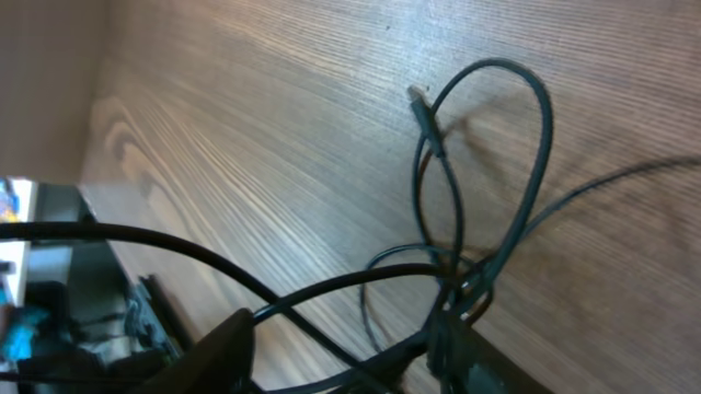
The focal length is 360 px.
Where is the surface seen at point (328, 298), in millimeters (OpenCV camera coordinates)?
(-16, 85, 295)

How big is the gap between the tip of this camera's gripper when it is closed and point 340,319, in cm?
20.3

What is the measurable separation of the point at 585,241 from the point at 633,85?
0.262 feet

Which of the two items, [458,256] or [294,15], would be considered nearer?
[458,256]

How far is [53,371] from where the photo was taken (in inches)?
13.07

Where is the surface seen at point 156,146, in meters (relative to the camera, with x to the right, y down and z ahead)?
(-0.275, -0.072, 0.509)

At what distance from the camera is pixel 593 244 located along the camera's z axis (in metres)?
0.18

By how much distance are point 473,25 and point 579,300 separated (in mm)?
171

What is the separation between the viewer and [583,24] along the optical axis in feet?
0.61

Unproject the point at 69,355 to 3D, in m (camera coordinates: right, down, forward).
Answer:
(-0.281, 0.161, 0.356)

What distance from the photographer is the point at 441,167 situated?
0.767 feet

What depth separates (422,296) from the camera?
0.24 metres

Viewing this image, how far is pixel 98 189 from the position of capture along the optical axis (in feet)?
2.20

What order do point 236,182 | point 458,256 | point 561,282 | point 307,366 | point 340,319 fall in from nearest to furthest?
point 561,282, point 458,256, point 340,319, point 307,366, point 236,182

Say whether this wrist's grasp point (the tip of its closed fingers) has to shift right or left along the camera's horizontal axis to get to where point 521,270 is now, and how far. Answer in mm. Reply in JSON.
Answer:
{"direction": "right", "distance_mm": 100}

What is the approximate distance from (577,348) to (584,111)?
0.12 m

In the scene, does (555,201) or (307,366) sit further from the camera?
(307,366)

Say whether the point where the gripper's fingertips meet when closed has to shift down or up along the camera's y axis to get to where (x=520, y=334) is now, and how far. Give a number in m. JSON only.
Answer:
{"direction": "down", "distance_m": 0.045}

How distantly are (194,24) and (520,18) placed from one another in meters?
0.39

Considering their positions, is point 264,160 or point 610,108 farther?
point 264,160

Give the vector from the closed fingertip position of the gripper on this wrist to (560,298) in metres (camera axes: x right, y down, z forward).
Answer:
(0.115, 0.020, 0.095)

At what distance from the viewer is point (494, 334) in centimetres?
21.1

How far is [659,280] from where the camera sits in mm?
165

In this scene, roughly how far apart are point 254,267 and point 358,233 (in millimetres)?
139

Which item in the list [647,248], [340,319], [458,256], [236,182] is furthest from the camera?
[236,182]

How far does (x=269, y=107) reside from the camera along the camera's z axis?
346mm

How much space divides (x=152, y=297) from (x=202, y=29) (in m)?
0.35
